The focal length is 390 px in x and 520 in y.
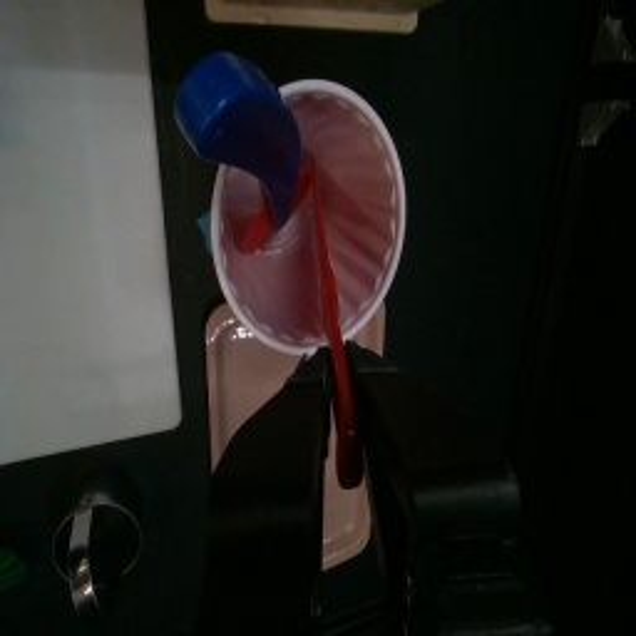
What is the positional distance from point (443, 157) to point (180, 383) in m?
0.26

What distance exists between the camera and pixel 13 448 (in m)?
0.28

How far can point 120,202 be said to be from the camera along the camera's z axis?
26.0 centimetres

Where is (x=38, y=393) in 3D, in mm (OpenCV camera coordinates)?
(-201, 40, 274)

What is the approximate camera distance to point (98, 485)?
0.978ft

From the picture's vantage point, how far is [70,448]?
0.29m

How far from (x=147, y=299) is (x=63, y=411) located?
88 millimetres

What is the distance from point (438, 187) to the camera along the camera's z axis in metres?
0.34

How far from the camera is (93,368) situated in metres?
0.28

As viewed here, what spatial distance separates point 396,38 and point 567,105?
187 mm

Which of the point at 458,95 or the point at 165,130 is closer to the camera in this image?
the point at 165,130

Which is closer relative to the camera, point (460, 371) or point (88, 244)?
point (88, 244)

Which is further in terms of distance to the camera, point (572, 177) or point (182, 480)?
point (572, 177)

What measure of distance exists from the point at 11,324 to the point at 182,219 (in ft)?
0.40

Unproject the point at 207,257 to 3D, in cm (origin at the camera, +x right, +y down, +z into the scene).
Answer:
(-8.4, -3.4, 29.0)

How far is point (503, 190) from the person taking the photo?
0.37 meters

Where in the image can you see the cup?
[346, 199]

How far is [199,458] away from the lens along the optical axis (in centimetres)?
33.3
